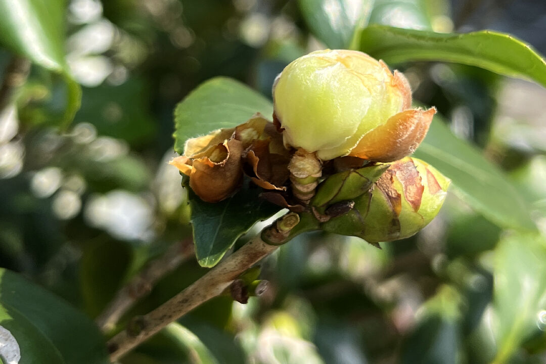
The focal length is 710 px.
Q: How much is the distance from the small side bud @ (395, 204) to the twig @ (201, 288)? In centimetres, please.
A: 3.5
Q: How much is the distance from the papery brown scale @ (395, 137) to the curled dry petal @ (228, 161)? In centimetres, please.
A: 2.5
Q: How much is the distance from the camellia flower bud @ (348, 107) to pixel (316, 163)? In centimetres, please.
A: 1.0
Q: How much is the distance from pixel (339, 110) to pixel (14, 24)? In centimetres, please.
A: 6.9
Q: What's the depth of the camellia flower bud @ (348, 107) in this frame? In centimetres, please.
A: 10.5
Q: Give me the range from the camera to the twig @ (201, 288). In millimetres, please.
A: 118
